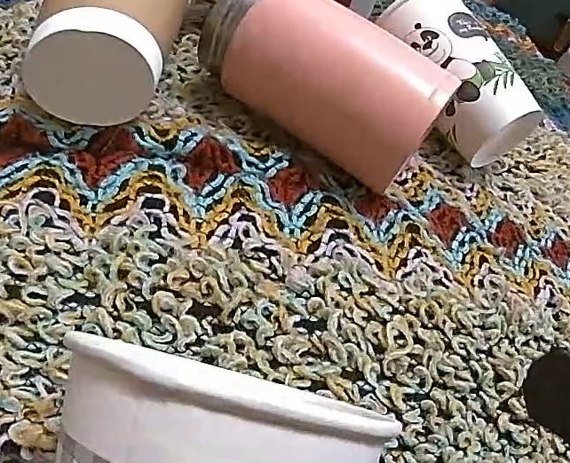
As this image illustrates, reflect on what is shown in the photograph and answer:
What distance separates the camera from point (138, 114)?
0.231m

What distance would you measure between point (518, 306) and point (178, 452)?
7.98 inches

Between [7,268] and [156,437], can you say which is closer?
[156,437]

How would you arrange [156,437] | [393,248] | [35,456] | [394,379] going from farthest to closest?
[393,248]
[394,379]
[35,456]
[156,437]

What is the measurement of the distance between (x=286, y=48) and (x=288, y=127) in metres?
0.036

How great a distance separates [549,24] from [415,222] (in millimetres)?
1479

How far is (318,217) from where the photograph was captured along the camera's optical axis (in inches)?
8.89

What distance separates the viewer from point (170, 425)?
0.249 ft

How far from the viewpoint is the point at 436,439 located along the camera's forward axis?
0.593 feet

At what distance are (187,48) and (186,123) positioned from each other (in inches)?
2.47

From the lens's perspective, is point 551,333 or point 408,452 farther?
point 551,333

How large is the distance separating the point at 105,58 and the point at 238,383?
15.0 cm

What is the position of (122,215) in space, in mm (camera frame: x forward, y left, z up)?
(197, 60, 7)

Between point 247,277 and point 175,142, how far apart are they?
0.064m

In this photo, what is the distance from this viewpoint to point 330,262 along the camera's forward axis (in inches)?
8.40

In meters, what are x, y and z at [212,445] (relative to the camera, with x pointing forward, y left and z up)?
(0.075, 0.010, -0.031)

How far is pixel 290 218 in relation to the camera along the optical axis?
22.2 centimetres

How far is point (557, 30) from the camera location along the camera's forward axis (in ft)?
4.530

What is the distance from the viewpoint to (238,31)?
21.8 centimetres

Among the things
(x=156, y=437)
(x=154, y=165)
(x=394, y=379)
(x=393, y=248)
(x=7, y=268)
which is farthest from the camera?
(x=393, y=248)

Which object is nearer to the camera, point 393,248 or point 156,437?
point 156,437

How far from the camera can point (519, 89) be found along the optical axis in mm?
258

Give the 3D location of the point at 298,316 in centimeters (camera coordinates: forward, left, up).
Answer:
(19.3, -0.5, -3.0)
